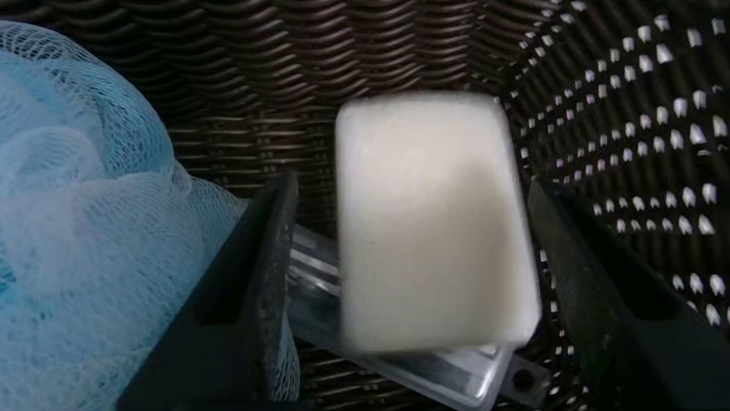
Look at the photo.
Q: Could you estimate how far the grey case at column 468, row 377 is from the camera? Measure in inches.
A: 6.1 inches
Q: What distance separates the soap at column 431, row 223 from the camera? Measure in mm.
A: 152 millimetres
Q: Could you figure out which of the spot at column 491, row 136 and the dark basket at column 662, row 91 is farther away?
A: the spot at column 491, row 136
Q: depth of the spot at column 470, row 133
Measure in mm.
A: 158 millimetres
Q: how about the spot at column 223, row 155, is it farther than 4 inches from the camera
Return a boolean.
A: true
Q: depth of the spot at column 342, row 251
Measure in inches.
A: 6.1 inches
